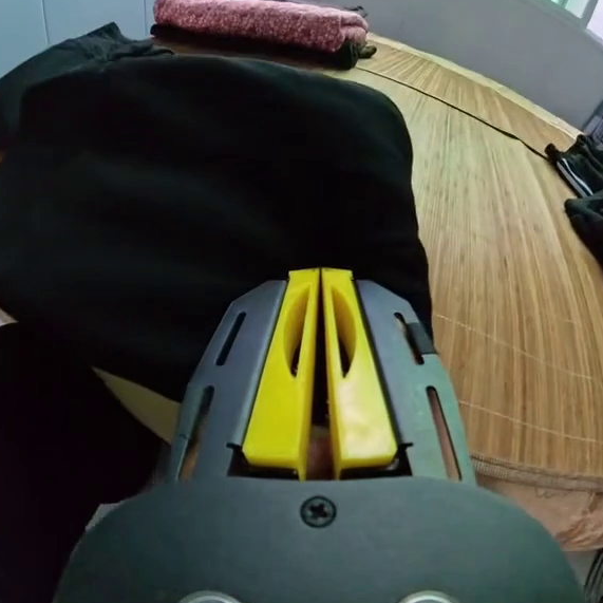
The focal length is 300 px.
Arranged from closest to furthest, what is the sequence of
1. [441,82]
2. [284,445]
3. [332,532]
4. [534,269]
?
[332,532] → [284,445] → [534,269] → [441,82]

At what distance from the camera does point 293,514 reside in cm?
4.6

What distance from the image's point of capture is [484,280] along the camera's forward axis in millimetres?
245

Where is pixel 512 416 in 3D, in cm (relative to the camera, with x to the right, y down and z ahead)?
(15.4, 8.7, 17.4)

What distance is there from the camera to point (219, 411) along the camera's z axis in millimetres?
70

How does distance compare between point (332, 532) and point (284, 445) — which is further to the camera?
point (284, 445)

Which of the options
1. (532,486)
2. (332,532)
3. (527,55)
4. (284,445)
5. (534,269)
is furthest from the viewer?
(527,55)

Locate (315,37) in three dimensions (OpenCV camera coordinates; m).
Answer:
(0.018, -0.568, 0.484)

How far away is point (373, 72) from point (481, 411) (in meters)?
0.736

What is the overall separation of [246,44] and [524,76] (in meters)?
1.865

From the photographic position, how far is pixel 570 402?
0.182m

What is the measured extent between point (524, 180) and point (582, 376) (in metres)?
0.370

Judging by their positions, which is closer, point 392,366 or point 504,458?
point 392,366

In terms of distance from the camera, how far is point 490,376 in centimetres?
19.1

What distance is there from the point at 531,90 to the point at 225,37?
1951mm

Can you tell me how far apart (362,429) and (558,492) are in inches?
9.15

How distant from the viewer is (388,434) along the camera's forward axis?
64 mm

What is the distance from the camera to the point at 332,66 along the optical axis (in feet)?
1.756

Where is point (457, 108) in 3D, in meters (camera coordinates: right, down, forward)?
(0.356, -0.448, 0.534)

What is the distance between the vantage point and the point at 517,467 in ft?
0.503

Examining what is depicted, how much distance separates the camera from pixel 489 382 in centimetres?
18.8

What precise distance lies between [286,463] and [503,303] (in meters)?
0.258

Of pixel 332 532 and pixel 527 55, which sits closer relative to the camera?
pixel 332 532
